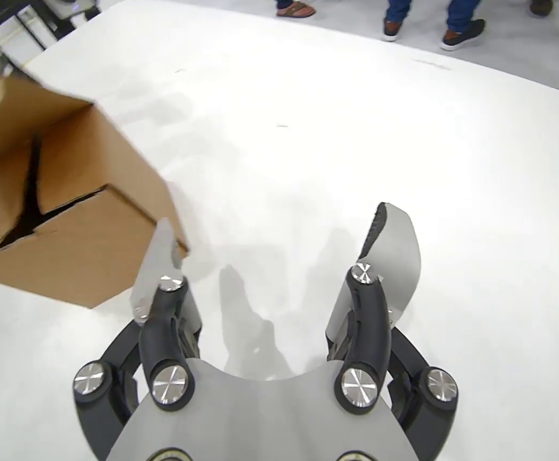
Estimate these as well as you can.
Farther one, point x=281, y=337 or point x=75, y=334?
Point x=75, y=334.
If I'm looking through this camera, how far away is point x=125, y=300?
About 17.6 cm.
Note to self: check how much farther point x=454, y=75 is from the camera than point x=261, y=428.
About 15.1 cm.
